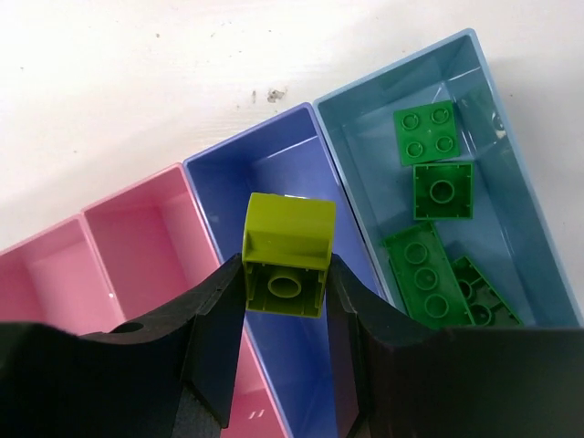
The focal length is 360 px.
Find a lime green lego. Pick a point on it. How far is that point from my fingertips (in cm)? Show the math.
Where the fingertips would meet: at (285, 262), depth ~ 14.9 cm
Lime green lego: at (288, 233), depth ~ 12.3 cm
Forward = object depth - fingertip depth = 12.3 - 14.9 = -2.6 cm
Right of the fingertips ~ 0.2 cm
Down from the fingertips ~ -1.3 cm
Total distance = sqrt(forward**2 + right**2 + down**2) = sqrt((-2.6)**2 + 0.2**2 + (-1.3)**2) = 2.9 cm
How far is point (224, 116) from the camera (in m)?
0.26
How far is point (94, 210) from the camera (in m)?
0.21
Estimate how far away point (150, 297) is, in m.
0.23
